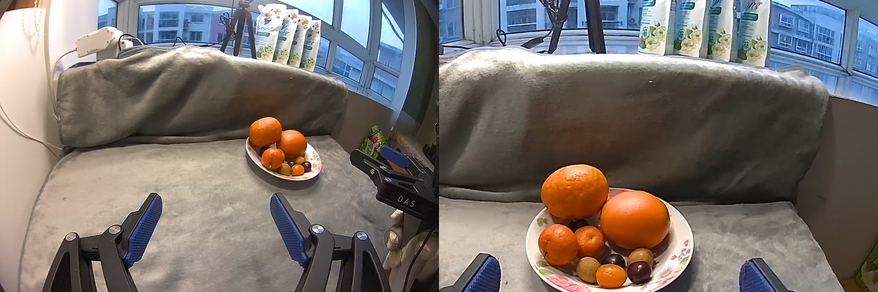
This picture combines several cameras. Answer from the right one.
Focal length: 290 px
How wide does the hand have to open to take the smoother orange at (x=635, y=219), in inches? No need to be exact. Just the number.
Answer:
3
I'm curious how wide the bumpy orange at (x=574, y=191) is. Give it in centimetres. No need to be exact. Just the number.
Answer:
7
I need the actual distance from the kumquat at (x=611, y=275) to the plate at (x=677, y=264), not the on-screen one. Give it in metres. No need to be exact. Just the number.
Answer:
0.07
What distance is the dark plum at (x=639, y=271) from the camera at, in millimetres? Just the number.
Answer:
260
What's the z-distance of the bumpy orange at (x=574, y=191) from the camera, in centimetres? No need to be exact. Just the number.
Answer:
29
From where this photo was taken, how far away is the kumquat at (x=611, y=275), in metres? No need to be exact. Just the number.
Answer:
0.26
